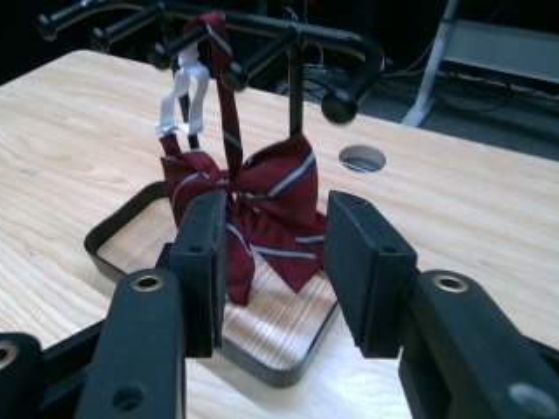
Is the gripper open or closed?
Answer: The gripper is open, with a gap between its two fingers.
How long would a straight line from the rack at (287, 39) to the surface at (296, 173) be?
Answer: roughly 7.7 cm
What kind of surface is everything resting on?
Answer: A light wood-grain tabletop
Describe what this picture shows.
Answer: A black two-fingered gripper reaches toward a dark red bow tie with grey stripes, which hangs from a black stand with several pegs on a light wooden table, next to a white plastic clip.
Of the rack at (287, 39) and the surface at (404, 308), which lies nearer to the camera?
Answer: The surface at (404, 308) is in front.
